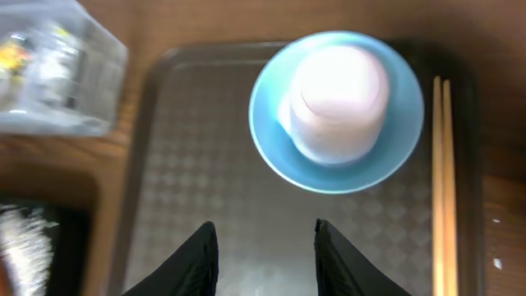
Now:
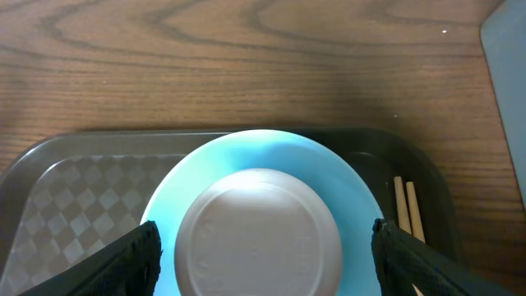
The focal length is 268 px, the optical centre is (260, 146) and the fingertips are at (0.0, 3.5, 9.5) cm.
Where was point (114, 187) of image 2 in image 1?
[217, 86]
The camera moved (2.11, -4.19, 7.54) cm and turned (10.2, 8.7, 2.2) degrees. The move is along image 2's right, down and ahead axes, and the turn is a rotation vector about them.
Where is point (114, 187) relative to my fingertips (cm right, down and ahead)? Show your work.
In image 1: (217, 86)
Lens distortion: small
With the camera's turn undone = (217, 86) rotated by (-10.2, -8.7, -2.2) degrees = (174, 136)
Shift in x = 174 - 114 = 60 px
Pixels from centre = 174 - 260 = -86 px
Depth = (focal length * move right - pixels from centre * move ahead) / shift = (268 * 2.11 - (-86) * 7.54) / 60 = (565.48 - (-648.44)) / 60 = 1213.92 / 60 = 20.2 cm
Right of the camera = (x - centre x) * depth / focal length = (114 - 260) * 20.2 / 268 = -11.0 cm
Down from the camera = (y - centre y) * depth / focal length = (187 - 146) * 20.2 / 268 = 3.1 cm
From the fingertips = (right, down, depth) - fingertips = (-11.0, 3.1, 20.2) - (0.0, 3.5, 9.5) = (-11.0, -0.4, 10.7) cm
Would the fingertips close on that exact spot? no
